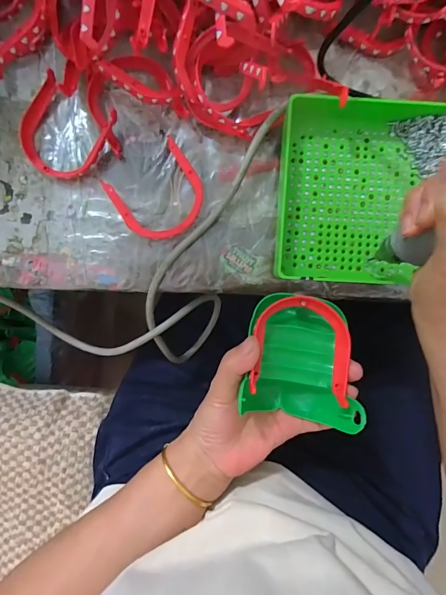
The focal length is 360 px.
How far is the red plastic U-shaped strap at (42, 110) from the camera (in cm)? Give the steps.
Opposite edges: (49, 69), (75, 179)
Physical span ≈ 9.8 cm
Span in the image = sqrt((75 - 49)^2 + (179 - 69)^2) = 113 px
Depth = focal length * physical span / span in the image = 360 * 9.8 / 113 = 31.2 cm
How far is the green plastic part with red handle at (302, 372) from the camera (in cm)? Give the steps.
Opposite edges: (307, 295), (307, 421)
Physical span ≈ 9.9 cm
Span in the image = 421 - 295 = 126 px
Depth = focal length * physical span / span in the image = 360 * 9.9 / 126 = 28.3 cm
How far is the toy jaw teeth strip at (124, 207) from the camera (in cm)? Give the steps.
Opposite edges: (170, 136), (150, 239)
Physical span ≈ 9.3 cm
Span in the image = sqrt((170 - 150)^2 + (239 - 136)^2) = 105 px
Depth = focal length * physical span / span in the image = 360 * 9.3 / 105 = 31.9 cm
